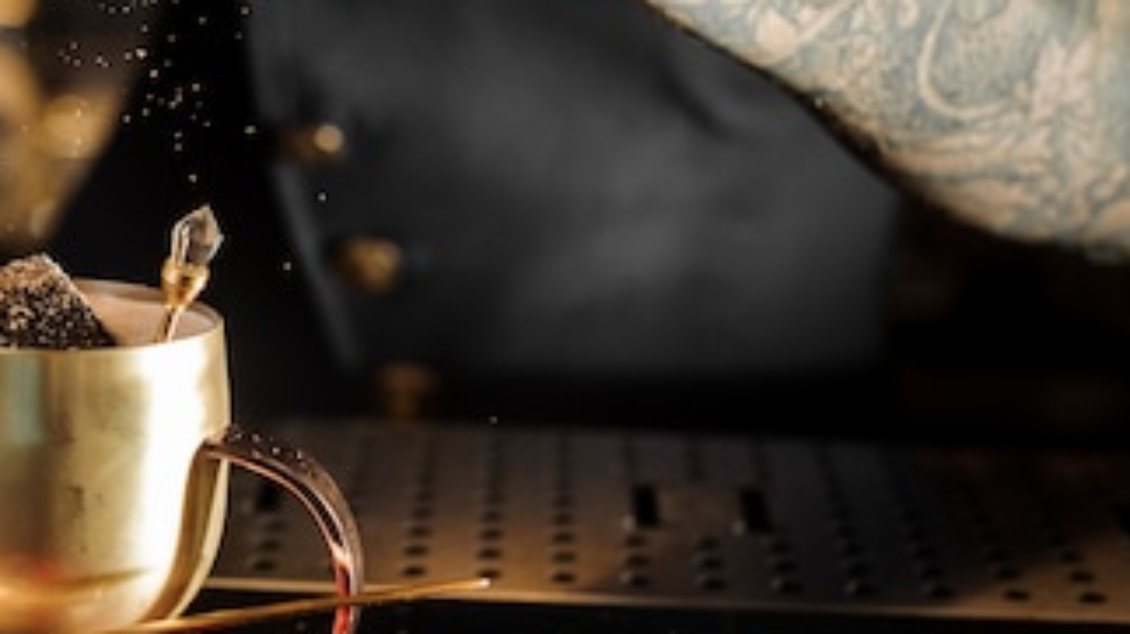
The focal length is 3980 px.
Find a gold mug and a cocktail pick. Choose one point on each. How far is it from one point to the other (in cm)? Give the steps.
Gold mug: pixel (57, 478), depth ≈ 98.1 cm
Cocktail pick: pixel (187, 264), depth ≈ 102.1 cm
Gap in the image plane ≈ 6.2 cm
Depth gap = 102.1 - 98.1 = 4.0 cm
Straight-line distance = √(gap in the image plane² + depth gap²) = √(6.2² + 4.0²) = 7.4 cm
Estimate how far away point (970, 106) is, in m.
1.356
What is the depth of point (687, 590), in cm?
119.2
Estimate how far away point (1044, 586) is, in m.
1.205
